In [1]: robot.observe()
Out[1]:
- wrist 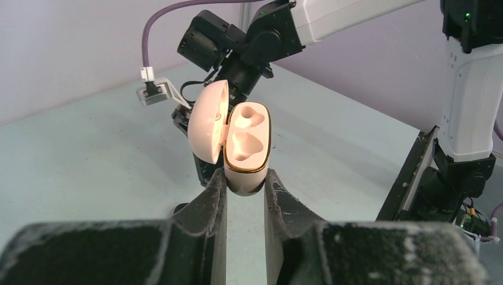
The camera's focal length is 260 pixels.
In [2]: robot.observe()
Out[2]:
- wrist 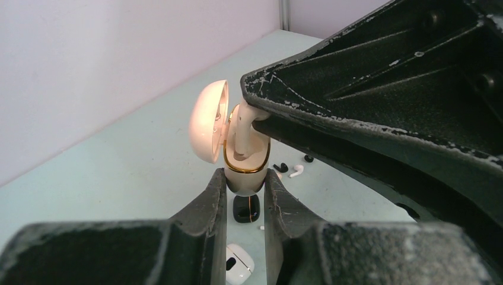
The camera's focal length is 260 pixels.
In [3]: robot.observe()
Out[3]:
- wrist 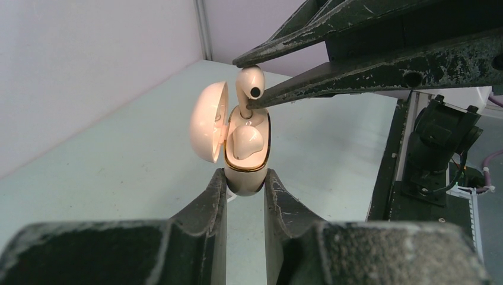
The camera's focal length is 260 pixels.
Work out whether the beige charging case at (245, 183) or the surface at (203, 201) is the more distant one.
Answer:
the beige charging case at (245, 183)
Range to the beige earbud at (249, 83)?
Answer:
125 mm
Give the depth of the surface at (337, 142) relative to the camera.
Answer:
583 mm
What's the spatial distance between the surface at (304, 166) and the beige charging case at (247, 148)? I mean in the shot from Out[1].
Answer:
441 mm
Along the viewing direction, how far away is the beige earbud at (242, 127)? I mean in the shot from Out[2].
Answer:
115 mm
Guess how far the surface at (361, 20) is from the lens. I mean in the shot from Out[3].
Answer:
112 mm
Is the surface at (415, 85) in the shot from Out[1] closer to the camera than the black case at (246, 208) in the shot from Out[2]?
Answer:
no
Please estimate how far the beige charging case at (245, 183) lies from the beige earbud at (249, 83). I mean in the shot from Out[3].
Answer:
49 mm
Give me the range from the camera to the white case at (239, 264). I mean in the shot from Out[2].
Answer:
349 mm
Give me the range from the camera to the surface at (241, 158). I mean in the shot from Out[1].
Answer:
123 mm
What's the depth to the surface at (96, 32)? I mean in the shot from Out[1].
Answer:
601 mm
